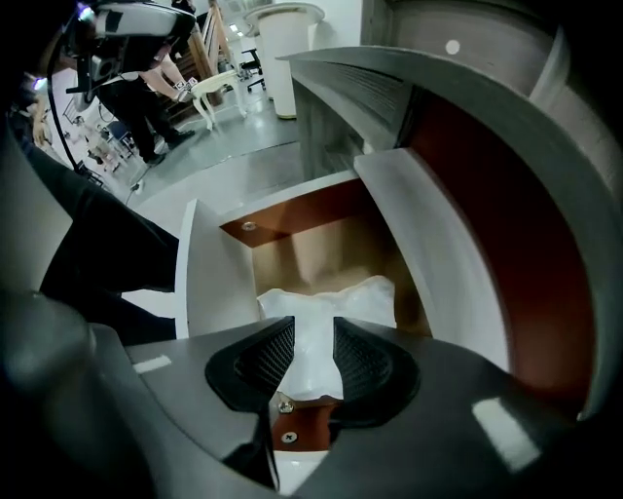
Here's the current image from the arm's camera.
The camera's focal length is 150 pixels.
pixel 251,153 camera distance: 28 in
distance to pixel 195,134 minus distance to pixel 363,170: 36 in
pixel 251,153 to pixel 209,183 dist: 13 in
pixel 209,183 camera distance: 31 in
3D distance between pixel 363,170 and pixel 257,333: 5 in
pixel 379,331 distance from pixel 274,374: 3 in
